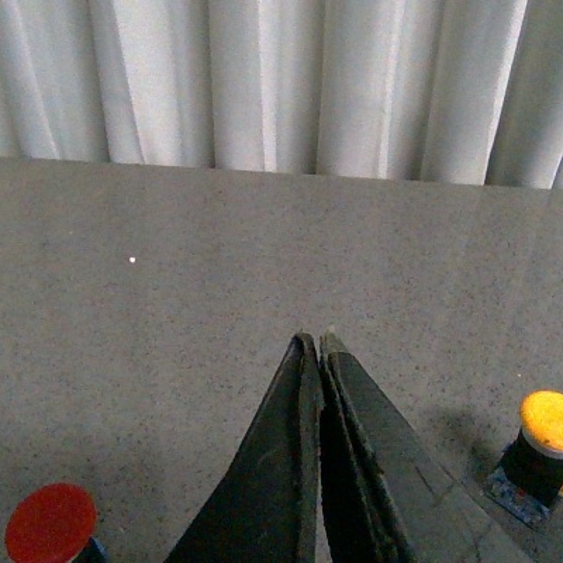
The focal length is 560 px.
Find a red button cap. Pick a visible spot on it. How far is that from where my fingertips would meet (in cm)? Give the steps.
Where the fingertips would meet: pixel (312, 351), depth ≈ 10.2 cm
Red button cap: pixel (48, 522), depth ≈ 23.1 cm
Forward = object depth − fingertip depth = 23.1 − 10.2 = 12.9 cm
Right of the fingertips ≈ -9.8 cm
Down from the fingertips ≈ 9.9 cm
Straight-line distance = √(forward² + right² + down²) = √(12.9² + (-9.8)² + 9.9²) = 19.0 cm
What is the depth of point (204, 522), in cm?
6.0
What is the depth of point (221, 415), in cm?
37.9
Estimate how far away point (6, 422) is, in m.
0.37
